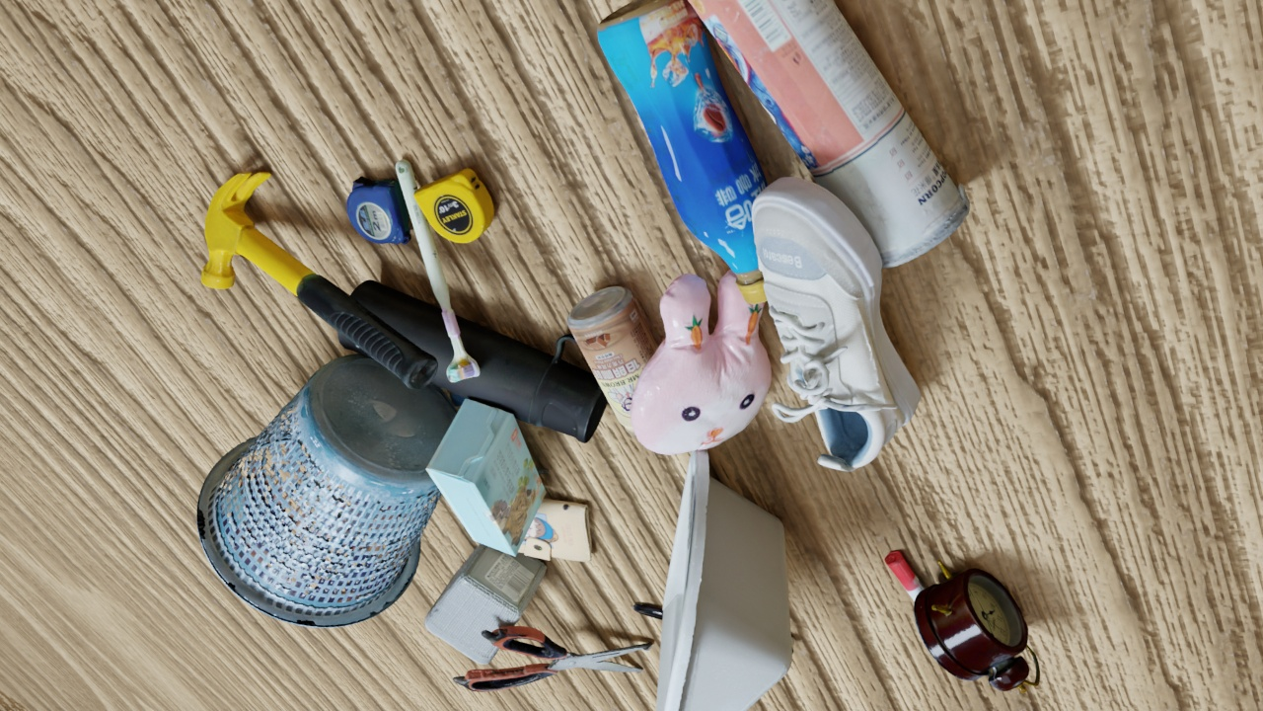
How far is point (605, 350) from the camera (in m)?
0.719
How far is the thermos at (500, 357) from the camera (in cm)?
81.0
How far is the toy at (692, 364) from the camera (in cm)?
70.0
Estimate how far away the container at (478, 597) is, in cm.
101.0
